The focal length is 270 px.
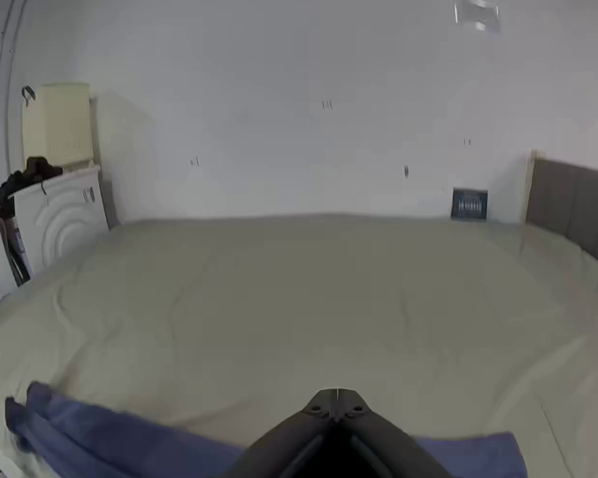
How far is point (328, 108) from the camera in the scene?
108.0 centimetres

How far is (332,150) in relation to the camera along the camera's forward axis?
113.4 cm

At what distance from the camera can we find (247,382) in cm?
33.0

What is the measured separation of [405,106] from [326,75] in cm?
35.5

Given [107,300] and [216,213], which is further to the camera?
[216,213]

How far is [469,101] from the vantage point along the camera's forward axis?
0.935 meters

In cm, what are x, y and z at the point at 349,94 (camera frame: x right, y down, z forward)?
(19.0, -61.3, 104.4)

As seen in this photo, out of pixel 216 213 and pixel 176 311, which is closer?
pixel 176 311

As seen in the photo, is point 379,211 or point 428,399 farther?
point 379,211

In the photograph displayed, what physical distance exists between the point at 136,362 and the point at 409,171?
1.145 m

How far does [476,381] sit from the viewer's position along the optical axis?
0.277 meters

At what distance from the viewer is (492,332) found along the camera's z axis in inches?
14.04

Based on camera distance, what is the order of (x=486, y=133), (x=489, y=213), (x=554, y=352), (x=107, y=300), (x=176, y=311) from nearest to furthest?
1. (x=554, y=352)
2. (x=176, y=311)
3. (x=107, y=300)
4. (x=486, y=133)
5. (x=489, y=213)

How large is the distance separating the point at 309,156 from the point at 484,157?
78.5 centimetres

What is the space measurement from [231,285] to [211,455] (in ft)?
1.299

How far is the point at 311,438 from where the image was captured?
0.068m

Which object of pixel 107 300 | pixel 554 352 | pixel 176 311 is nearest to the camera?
pixel 554 352

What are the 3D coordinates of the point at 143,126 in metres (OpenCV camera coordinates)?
(-0.838, -0.608, 1.255)

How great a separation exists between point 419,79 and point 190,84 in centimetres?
103.6

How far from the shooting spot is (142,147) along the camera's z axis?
129.6cm

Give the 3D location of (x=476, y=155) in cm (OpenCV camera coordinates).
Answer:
(76.4, -39.7, 100.0)

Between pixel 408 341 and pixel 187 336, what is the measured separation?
0.364m

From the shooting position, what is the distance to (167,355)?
1.251ft
